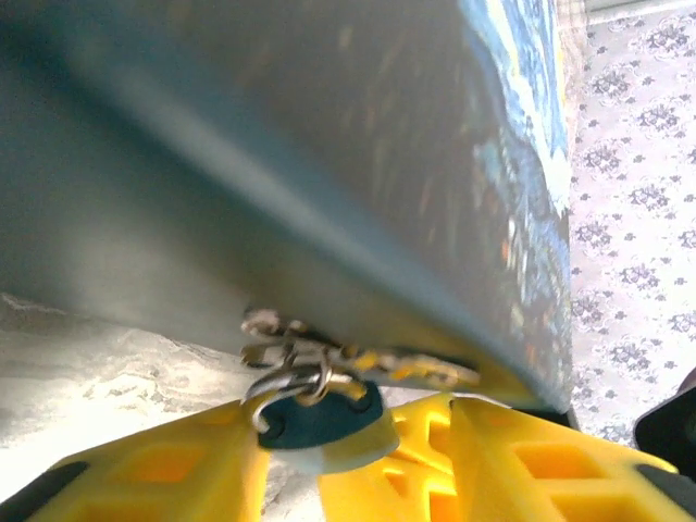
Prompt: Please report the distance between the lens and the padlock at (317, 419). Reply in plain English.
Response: Somewhere near 8.2 cm.

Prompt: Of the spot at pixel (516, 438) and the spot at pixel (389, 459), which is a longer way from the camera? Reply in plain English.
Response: That would be the spot at pixel (389, 459).

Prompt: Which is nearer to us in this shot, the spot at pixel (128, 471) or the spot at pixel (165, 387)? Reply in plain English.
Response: Closer: the spot at pixel (128, 471)

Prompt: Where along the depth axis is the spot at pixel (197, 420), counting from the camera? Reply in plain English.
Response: Roughly 7.8 cm from the viewpoint.

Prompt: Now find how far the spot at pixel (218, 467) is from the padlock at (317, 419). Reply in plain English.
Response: Estimated: 2.2 cm.

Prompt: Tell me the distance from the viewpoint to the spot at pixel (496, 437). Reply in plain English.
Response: Around 7.2 cm.

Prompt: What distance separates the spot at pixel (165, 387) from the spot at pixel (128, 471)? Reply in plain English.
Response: About 6.0 cm, straight-line.

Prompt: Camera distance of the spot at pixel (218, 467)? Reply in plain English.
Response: About 6.5 cm from the camera.

